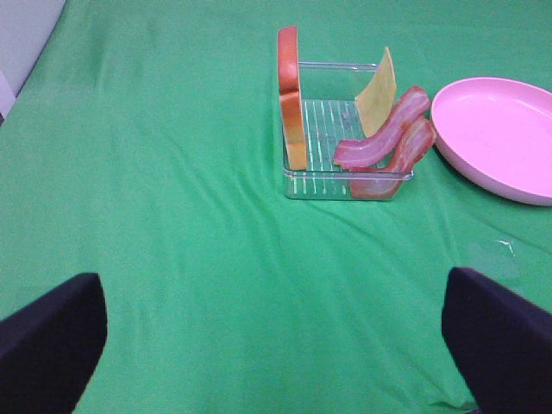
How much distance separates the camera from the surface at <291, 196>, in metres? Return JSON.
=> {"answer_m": 0.462}
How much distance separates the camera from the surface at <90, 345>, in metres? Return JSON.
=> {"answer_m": 0.111}
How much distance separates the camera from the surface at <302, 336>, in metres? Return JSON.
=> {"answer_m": 0.366}
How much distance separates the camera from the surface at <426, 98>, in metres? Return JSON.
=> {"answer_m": 0.445}
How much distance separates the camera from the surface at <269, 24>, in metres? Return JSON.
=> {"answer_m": 0.695}
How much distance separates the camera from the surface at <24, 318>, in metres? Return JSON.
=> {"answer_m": 0.090}
